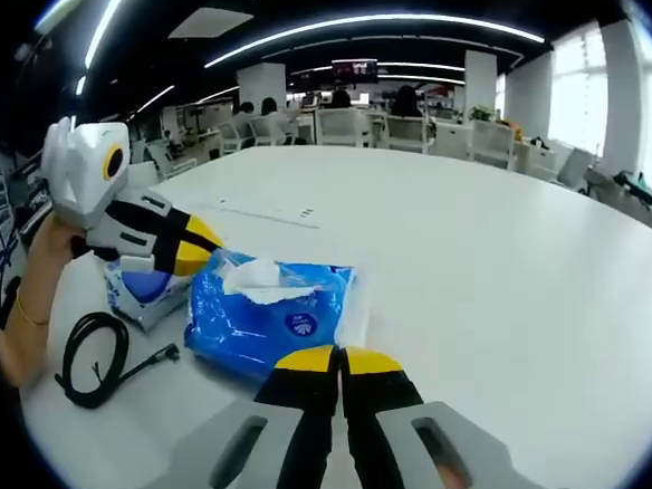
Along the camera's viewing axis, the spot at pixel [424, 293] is 21.6 centimeters out.
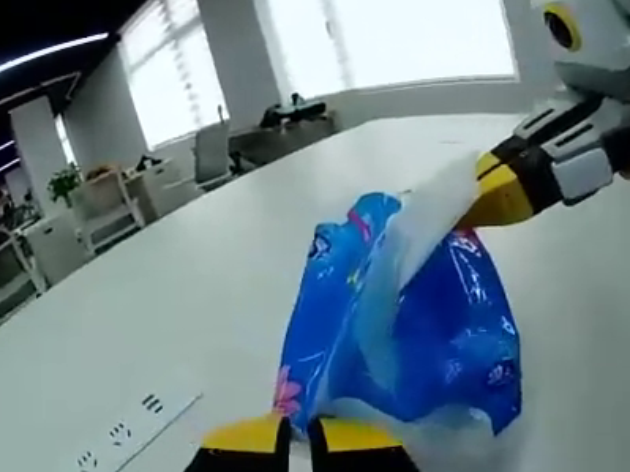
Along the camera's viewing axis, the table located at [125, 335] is 39.3 centimeters out.
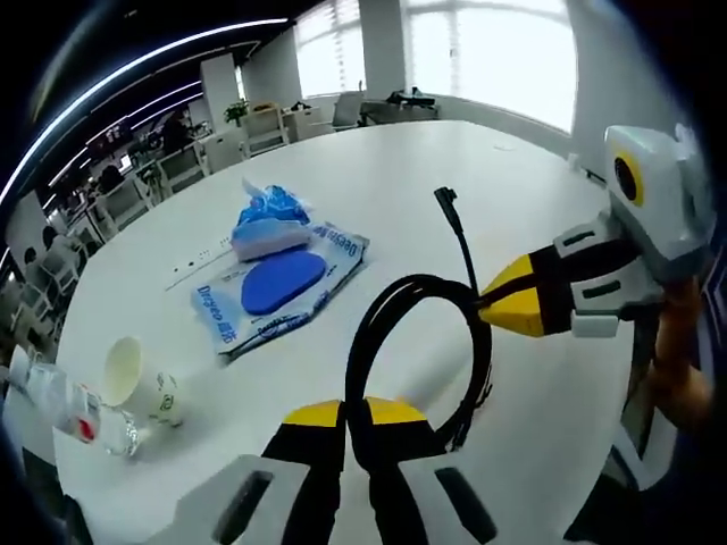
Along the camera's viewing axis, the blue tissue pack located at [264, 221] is 28.4 centimeters out.
